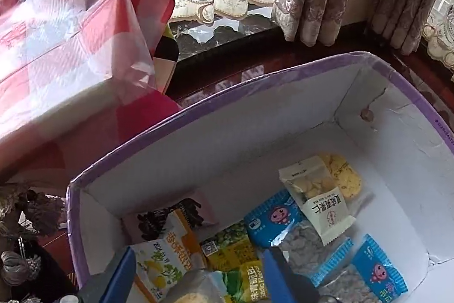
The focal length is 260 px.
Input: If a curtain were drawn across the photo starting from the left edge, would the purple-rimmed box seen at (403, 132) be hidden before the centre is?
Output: No
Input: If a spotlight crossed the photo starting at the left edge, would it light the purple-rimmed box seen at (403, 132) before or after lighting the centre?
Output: After
